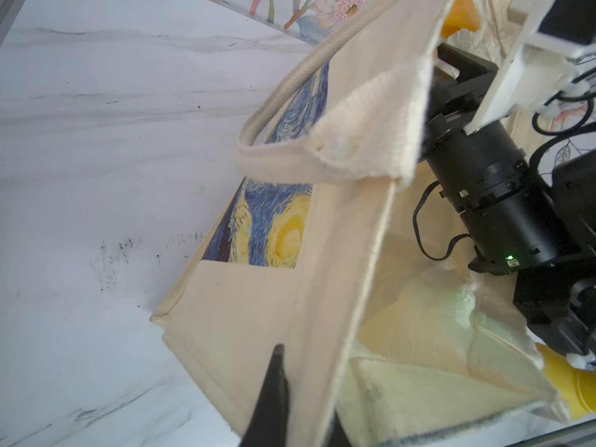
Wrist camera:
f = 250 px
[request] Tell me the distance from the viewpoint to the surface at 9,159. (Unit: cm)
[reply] It's about 26.9 centimetres away.
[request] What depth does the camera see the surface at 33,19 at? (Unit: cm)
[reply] Roughly 32.1 centimetres.
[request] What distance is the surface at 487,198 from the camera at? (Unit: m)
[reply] About 0.182 metres from the camera.
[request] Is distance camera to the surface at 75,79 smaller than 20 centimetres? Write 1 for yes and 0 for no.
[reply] 0
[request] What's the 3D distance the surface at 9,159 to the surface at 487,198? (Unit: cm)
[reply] About 46.3 centimetres, straight-line.
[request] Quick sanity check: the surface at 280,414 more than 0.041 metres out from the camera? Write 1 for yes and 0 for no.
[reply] 1
